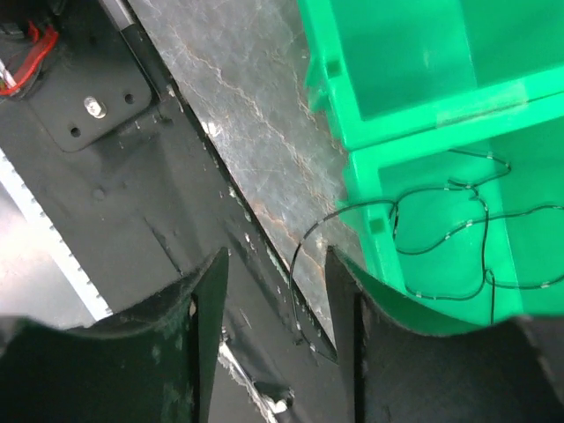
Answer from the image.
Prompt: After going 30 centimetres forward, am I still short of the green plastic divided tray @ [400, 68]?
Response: nope

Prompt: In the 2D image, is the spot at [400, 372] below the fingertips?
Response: Yep.

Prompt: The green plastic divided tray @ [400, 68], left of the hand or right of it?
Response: Aligning the TCP with the green plastic divided tray @ [400, 68] requires a shift to the right.

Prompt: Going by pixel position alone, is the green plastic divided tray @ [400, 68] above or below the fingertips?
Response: In the shot, the green plastic divided tray @ [400, 68] is above the fingertips.

